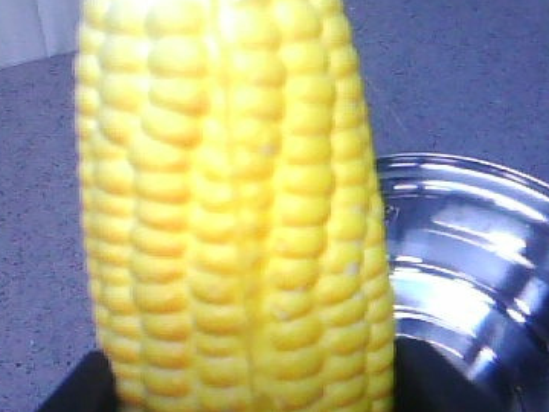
1. Distance of the point at (520, 397) from the lens?
16.0 inches
2. Need to know the nearer one: the point at (154, 382) or the point at (534, 287).
the point at (154, 382)
3. In terms of depth, which comes first from the camera: the point at (415, 124) or the point at (282, 150)?
the point at (282, 150)
